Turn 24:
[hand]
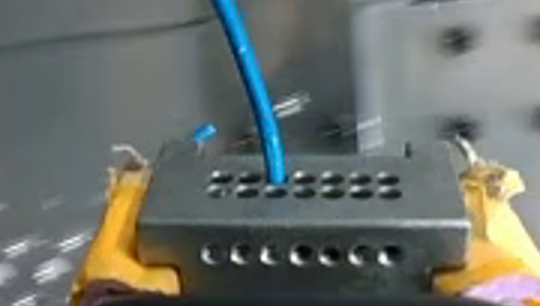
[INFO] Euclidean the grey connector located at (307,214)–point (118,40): 22.8 centimetres
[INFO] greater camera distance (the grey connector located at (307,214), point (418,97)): Point (418,97)
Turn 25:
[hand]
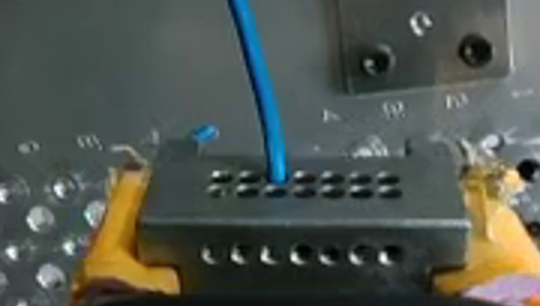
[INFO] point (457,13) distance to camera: 28.4 centimetres
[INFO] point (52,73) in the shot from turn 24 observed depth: 33.4 centimetres
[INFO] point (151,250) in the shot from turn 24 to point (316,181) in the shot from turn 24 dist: 2.5 centimetres
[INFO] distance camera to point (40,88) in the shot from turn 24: 33.6 centimetres
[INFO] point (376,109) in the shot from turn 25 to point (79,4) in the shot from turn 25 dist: 10.3 centimetres
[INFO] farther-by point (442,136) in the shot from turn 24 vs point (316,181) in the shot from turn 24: 20.0 centimetres
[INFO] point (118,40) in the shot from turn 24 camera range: 33.3 centimetres
